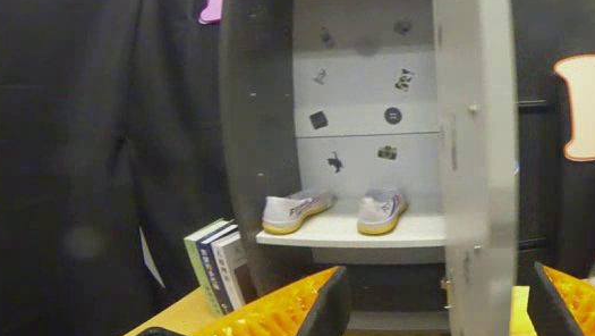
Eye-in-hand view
Of the point at column 330, row 58 and the point at column 244, row 229, which has the smaller depth?
Answer:
the point at column 244, row 229
Which sits further from the lens, the cabinet shelf at column 347, row 232 or the point at column 519, row 128?
Answer:
the point at column 519, row 128
how about the point at column 154, row 65, is it farther than 510 mm from the camera
Answer:
yes
The point at column 217, row 116 — depth? [mm]
Answer:
about 1118 mm
